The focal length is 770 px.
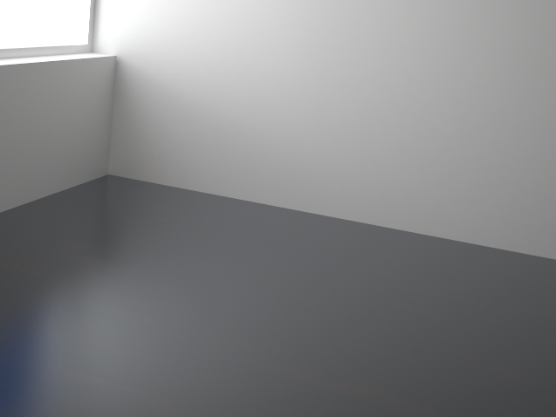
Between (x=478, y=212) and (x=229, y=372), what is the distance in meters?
2.36

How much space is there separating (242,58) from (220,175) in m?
0.82

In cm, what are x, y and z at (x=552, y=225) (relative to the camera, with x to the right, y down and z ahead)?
(163, 9, 466)

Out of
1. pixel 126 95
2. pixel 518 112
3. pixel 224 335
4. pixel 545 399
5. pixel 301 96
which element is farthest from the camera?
pixel 126 95

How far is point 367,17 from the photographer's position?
4.72 metres

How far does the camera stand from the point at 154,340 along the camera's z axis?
317 centimetres

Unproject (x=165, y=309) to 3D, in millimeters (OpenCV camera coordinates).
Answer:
(-493, 433, 3461)

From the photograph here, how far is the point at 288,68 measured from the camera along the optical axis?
497 cm

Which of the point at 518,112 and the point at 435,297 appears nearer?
the point at 435,297

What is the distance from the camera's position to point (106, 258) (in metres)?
3.98

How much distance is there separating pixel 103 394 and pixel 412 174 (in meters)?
2.70

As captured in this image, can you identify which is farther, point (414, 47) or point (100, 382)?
point (414, 47)

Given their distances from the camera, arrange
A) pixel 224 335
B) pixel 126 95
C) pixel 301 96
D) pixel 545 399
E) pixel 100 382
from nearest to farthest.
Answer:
pixel 100 382 → pixel 545 399 → pixel 224 335 → pixel 301 96 → pixel 126 95

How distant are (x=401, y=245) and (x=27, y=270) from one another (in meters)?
2.14

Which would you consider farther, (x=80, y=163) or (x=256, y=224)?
(x=80, y=163)

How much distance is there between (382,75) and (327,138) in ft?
1.80

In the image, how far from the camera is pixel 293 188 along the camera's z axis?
515 cm

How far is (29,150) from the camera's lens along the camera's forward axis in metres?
4.64

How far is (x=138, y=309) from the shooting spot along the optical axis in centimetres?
343

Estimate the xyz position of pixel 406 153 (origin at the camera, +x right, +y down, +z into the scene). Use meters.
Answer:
(0.81, -0.35, 4.85)

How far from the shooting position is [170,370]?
2.95 m

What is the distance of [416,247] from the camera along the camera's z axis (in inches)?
184

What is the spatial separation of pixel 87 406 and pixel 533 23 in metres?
3.25
